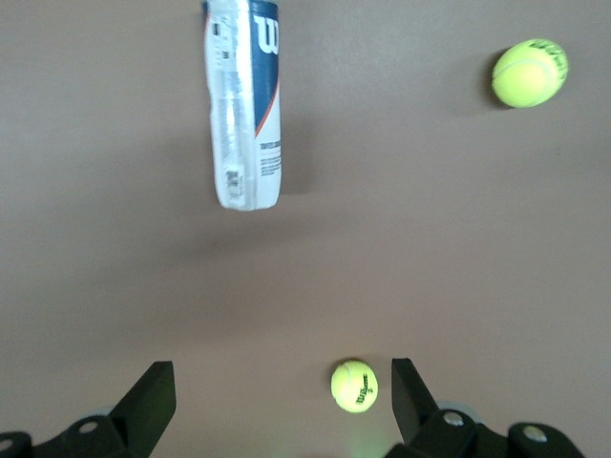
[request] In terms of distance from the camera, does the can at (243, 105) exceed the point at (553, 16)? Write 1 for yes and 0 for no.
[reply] 0
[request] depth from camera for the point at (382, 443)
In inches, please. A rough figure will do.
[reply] 25 in
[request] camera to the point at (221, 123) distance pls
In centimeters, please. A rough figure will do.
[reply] 35 cm
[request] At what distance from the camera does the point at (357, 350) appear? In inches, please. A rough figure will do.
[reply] 22 in
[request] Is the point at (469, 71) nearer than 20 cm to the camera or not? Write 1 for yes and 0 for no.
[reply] 0
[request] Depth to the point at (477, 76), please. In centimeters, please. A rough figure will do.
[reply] 42 cm
